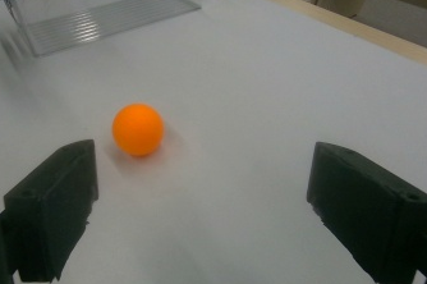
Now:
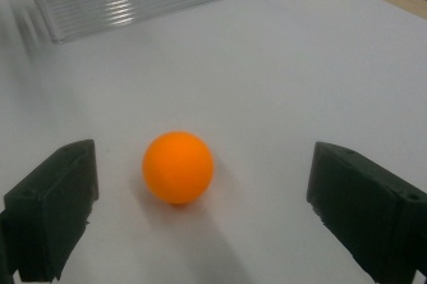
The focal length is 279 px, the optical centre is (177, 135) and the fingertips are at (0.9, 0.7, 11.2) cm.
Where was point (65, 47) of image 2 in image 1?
[45, 60]
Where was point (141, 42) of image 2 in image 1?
[108, 53]
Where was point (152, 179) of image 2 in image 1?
[119, 137]
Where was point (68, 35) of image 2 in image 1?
[47, 50]
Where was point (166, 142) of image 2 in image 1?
[129, 111]
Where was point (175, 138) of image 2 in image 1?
[136, 108]
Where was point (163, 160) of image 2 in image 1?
[126, 123]
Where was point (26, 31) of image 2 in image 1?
[10, 49]
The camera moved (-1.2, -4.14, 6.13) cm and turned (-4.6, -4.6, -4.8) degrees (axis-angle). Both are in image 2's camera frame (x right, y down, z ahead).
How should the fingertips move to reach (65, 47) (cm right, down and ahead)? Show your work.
Match in image 1: (45, 60)
Lens distortion: small
Without the rotation = (45, 60) rotated by (4.6, 4.6, 4.8) degrees = (76, 28)
Disparity in y = 28 - 47 = -19 px
Pixels from centre = 28 - 135 = -107 px
Depth = (focal length * move down - pixels from centre * move ahead) / disparity = (279 * (-4.14) - (-107) * 6.13) / (-19) = (-1155.06 - (-655.91)) / (-19) = -499.15 / (-19) = 26.3 cm
Right of the camera = (x - centre x) * depth / focal length = (65 - 177) * 26.3 / 279 = -10.6 cm
Down from the camera = (y - centre y) * depth / focal length = (47 - 135) * 26.3 / 279 = -8.3 cm
From the fingertips = (right, down, depth) - fingertips = (-10.6, -8.3, 26.3) - (0.9, 0.7, 11.2) = (-11.5, -9.0, 15.1) cm
Would the fingertips close on that exact spot? no
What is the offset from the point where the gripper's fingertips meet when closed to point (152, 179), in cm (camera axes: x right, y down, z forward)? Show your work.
Match in image 1: (119, 137)
Lens distortion: small
Without the rotation = (119, 137) rotated by (4.6, 4.6, 4.8) degrees = (143, 111)
Disparity in y = 111 - 179 = -68 px
Pixels from centre = 111 - 135 = -24 px
Depth = (focal length * move down - pixels from centre * move ahead) / disparity = (279 * (-4.14) - (-24) * 6.13) / (-68) = (-1155.06 - (-147.12)) / (-68) = -1007.94 / (-68) = 14.8 cm
Right of the camera = (x - centre x) * depth / focal length = (152 - 177) * 14.8 / 279 = -1.3 cm
Down from the camera = (y - centre y) * depth / focal length = (179 - 135) * 14.8 / 279 = 2.3 cm
From the fingertips = (right, down, depth) - fingertips = (-1.3, 2.3, 14.8) - (0.9, 0.7, 11.2) = (-2.2, 1.6, 3.6) cm
Would the fingertips close on that exact spot? no
